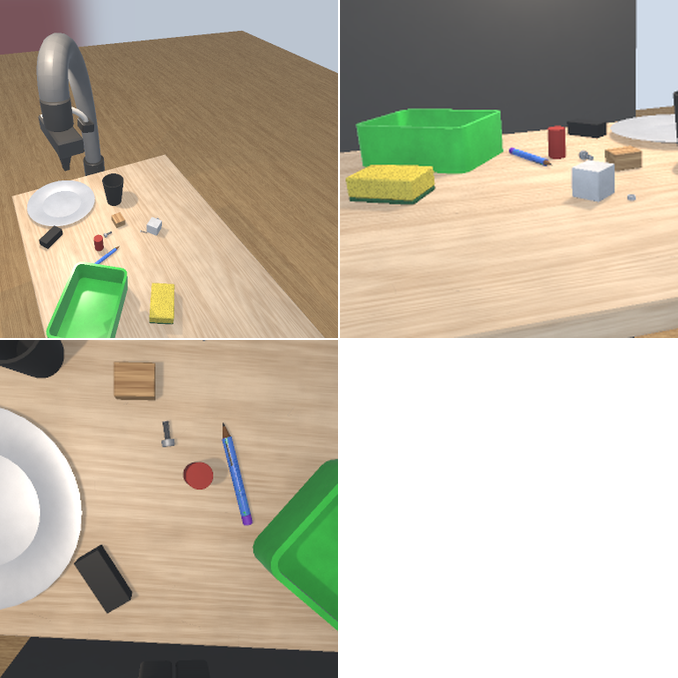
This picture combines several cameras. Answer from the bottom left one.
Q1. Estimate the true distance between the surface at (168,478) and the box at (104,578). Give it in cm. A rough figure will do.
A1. approx. 14 cm

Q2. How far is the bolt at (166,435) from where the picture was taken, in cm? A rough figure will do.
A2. approx. 42 cm

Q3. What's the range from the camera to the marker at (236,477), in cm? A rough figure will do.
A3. approx. 42 cm

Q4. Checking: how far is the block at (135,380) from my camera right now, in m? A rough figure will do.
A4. approx. 0.39 m

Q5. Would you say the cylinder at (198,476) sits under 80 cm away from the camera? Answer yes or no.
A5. yes

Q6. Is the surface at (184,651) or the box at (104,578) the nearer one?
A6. the box at (104,578)

